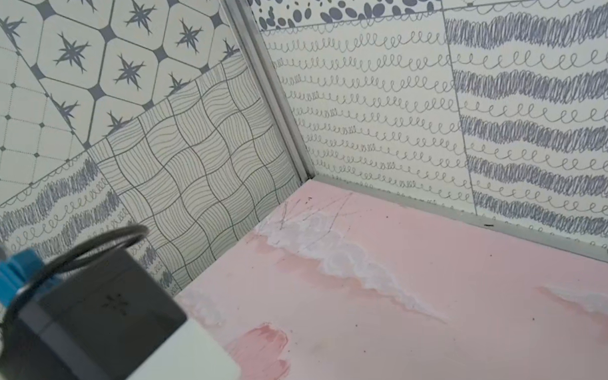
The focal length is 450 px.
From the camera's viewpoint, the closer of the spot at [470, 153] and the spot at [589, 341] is the spot at [589, 341].
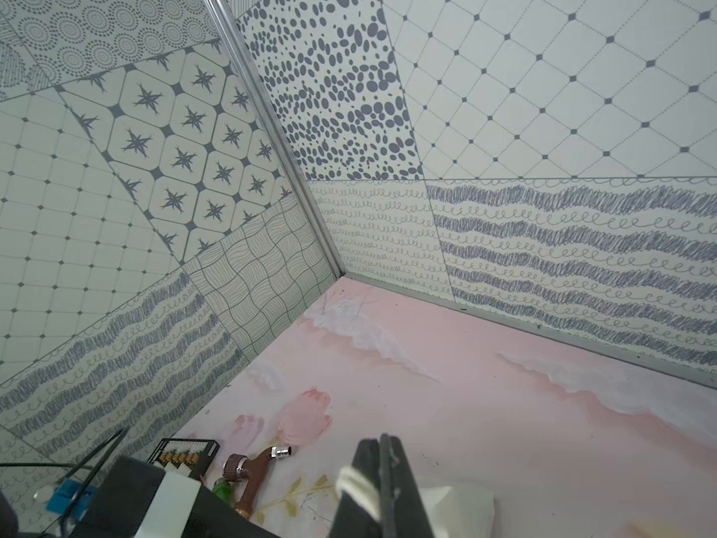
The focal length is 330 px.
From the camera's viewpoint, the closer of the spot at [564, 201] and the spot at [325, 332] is the spot at [564, 201].
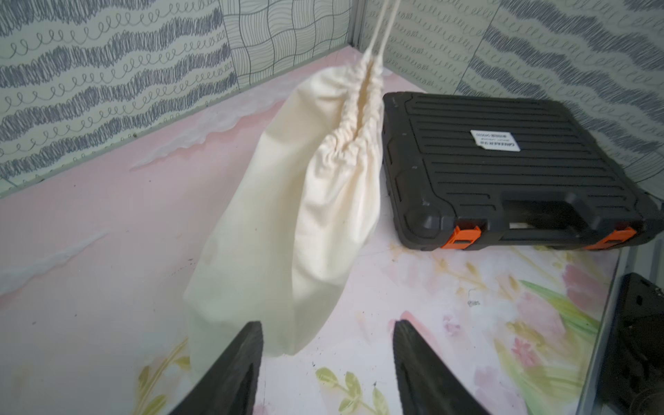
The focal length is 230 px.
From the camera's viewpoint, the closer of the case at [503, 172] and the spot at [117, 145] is the case at [503, 172].
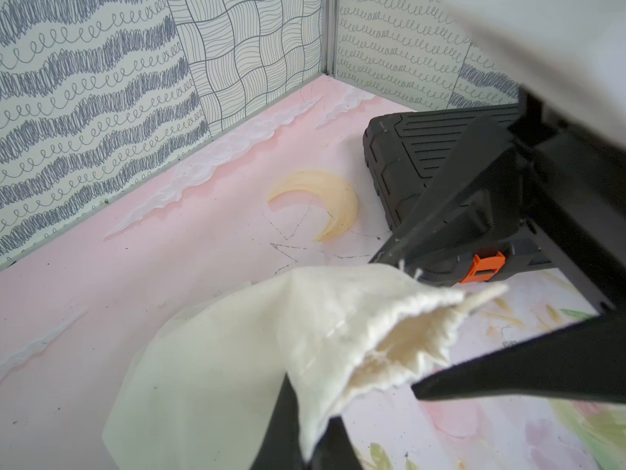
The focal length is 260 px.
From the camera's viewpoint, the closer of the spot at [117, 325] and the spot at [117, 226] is the spot at [117, 325].
